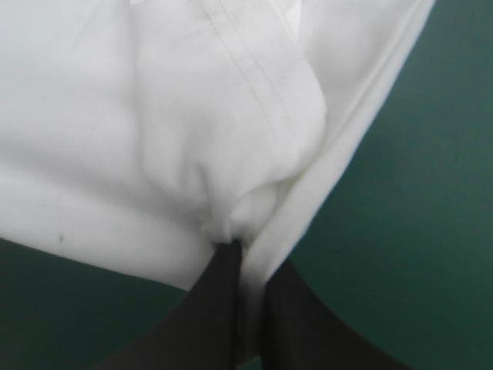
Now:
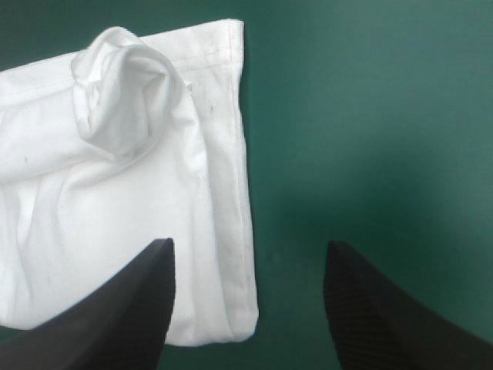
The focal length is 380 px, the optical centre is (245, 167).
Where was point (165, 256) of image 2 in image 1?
on the gripper
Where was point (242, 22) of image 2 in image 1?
out of view
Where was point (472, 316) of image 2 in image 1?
out of view
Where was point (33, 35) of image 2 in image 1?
out of view
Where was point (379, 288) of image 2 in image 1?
on the gripper
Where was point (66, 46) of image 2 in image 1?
out of view
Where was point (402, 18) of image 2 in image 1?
out of view
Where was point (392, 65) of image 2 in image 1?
out of view
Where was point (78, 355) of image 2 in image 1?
on the gripper
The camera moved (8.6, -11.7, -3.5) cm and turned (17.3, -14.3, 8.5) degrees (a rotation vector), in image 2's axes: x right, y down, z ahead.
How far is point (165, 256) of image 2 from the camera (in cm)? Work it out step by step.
In image 1: it moves with the camera, so can't triangulate
Estimated depth ~ 10.8 cm
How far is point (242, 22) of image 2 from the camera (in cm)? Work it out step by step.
In image 1: out of view, so can't triangulate
Estimated depth ~ 20.2 cm
